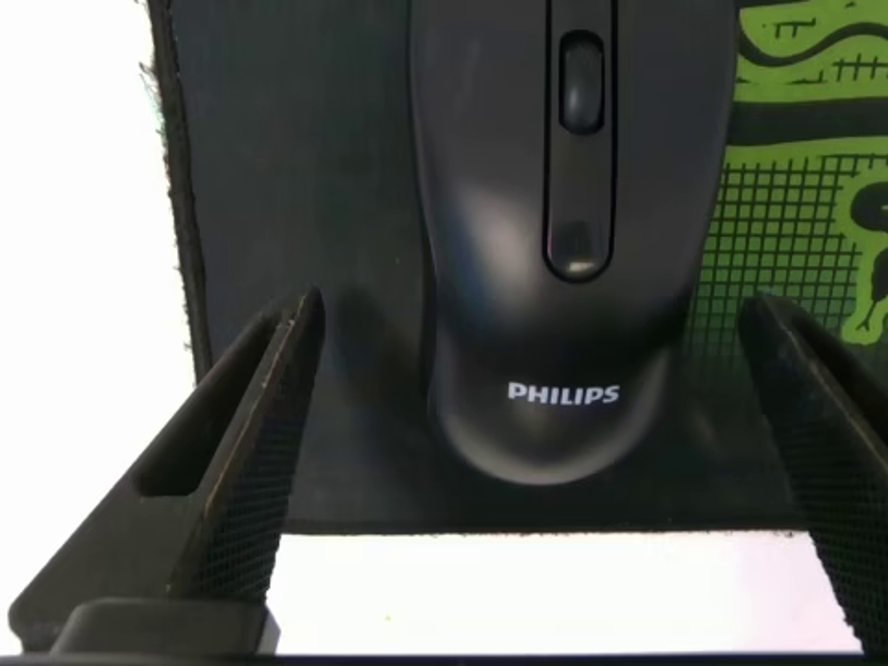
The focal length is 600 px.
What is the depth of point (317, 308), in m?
0.117
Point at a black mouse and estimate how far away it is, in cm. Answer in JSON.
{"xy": [572, 91], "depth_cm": 9.4}
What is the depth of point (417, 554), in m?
0.161
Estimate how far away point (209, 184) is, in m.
0.129
